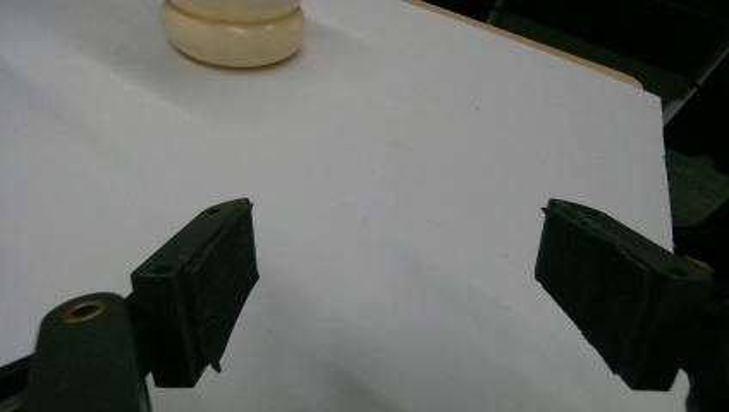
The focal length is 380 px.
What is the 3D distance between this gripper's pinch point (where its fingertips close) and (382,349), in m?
0.056

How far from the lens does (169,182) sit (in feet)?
0.597

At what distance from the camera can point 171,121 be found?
216 millimetres

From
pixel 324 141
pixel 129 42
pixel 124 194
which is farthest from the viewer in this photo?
pixel 129 42

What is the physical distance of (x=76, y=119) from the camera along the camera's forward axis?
0.204 meters

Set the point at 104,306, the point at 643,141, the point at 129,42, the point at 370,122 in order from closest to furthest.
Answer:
1. the point at 104,306
2. the point at 370,122
3. the point at 129,42
4. the point at 643,141

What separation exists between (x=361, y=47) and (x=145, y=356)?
1.014 feet

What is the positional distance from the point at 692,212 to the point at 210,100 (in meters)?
1.853

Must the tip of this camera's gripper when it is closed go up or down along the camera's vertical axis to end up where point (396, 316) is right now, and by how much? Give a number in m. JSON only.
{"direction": "down", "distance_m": 0.039}

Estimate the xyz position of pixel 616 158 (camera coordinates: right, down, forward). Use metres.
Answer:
(0.181, -0.034, 0.266)

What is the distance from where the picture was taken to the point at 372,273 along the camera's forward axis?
0.164 meters

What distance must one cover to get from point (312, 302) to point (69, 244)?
0.332 ft

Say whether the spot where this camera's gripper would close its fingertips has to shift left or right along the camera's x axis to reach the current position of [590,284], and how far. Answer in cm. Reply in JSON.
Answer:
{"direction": "right", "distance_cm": 4.1}

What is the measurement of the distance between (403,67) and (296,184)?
16.7 centimetres

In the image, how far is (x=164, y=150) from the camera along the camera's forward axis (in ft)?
0.647

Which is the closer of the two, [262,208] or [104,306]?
[104,306]

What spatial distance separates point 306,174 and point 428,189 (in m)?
0.068

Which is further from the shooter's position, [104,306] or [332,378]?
[332,378]

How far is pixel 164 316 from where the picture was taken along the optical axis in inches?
2.54

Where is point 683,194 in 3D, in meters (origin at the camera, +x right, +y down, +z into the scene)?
(1.320, -0.045, 1.532)

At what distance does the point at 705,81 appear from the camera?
1437 millimetres

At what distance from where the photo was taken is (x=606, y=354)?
0.078 meters

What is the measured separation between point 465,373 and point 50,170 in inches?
8.10

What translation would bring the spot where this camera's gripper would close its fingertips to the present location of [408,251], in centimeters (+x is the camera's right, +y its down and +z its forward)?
(1.2, 1.5, 6.4)

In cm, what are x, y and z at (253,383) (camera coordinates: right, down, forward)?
(-3.7, 6.0, 12.6)

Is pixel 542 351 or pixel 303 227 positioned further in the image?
pixel 303 227

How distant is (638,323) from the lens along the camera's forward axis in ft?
0.228
